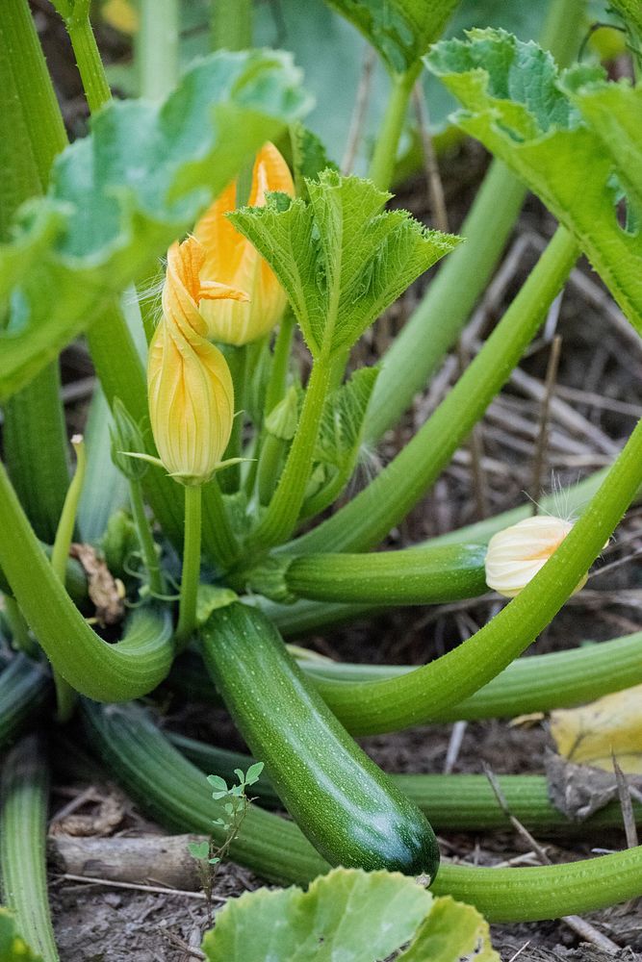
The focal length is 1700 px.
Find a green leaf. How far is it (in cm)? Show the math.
Pixel: (341, 255)
Edges: (231, 220), (422, 272)
Size in pixels = √((422 - 231)² + (272 - 220)²) = 198 px
Actual size ≈ 9.0 cm
Depth = focal length · actual size / size in pixels = 1700 · 9.0 / 198 = 77.3 cm
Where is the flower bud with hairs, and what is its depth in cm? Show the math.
Pixel: (190, 373)
Edges: (186, 240), (192, 483)
Size in pixels = √((192 - 186)² + (483 - 240)²) = 243 px
Actual size ≈ 11.0 cm
Depth = focal length · actual size / size in pixels = 1700 · 11.0 / 243 = 77.0 cm
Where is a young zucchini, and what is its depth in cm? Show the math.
Pixel: (313, 752)
Edges: (211, 616), (430, 877)
Size in pixels = √((430 - 211)² + (877 - 616)²) = 341 px
Actual size ≈ 16.3 cm
Depth = focal length · actual size / size in pixels = 1700 · 16.3 / 341 = 81.3 cm
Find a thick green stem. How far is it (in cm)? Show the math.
Pixel: (448, 417)
Edges: (341, 550), (577, 250)
Size in pixels = √((577 - 341)² + (550 - 250)²) = 382 px
Actual size ≈ 21.4 cm
Depth = focal length · actual size / size in pixels = 1700 · 21.4 / 382 = 95.2 cm
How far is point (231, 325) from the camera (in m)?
0.87
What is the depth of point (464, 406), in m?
0.94
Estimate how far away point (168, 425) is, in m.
0.77
